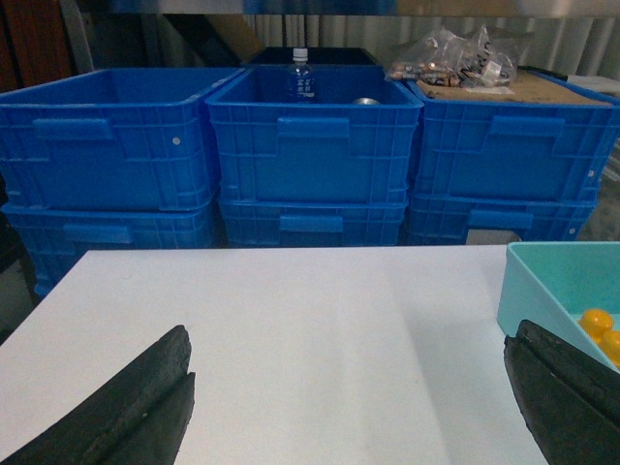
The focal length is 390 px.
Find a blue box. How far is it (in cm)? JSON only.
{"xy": [336, 150], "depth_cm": 58.9}
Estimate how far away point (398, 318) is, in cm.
47.5
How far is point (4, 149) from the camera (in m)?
0.550
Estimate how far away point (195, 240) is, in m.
0.615
